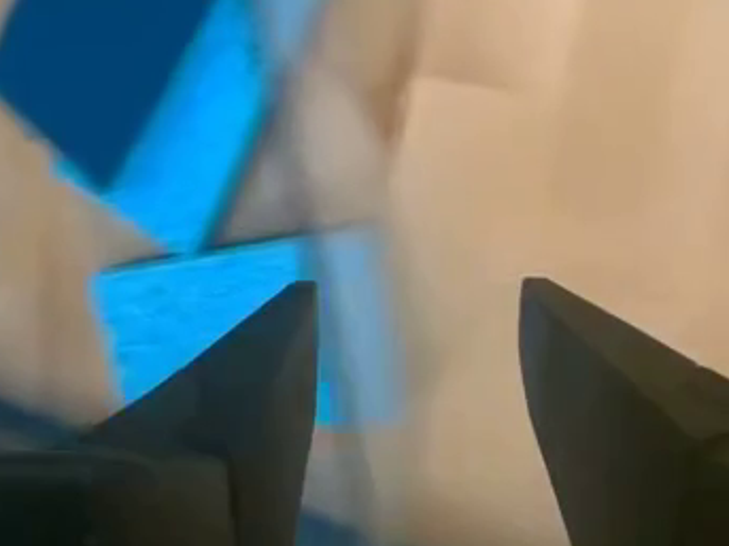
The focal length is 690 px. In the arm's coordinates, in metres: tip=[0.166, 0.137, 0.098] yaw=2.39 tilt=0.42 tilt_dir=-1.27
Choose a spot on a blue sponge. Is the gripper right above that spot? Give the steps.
Blue sponge: pixel (173, 302)
Going straight down, the gripper lands at: (523, 198)
Offset right in the image: about -0.116 m
Offset up in the image: about -0.041 m
Image right, in the arm's axes = (cos(yaw), sin(yaw)) = (cos(2.39), sin(2.39)) = (-0.731, 0.683)
Image up, in the arm's axes = (-sin(yaw), cos(yaw)) = (-0.683, -0.731)
Move = offset right * image right + offset up * image up = -0.116 * (-0.731, 0.683) + (-0.041) * (-0.683, -0.731) = (0.113, -0.049) m
Target = tip + move = (0.166, 0.137) + (0.113, -0.049) = (0.279, 0.088) m
Length of the move = sqrt(0.113^2 + (-0.049)^2) = 0.123 m
Lined up (within 0.02 m)? 0.123 >= 0.02, so no
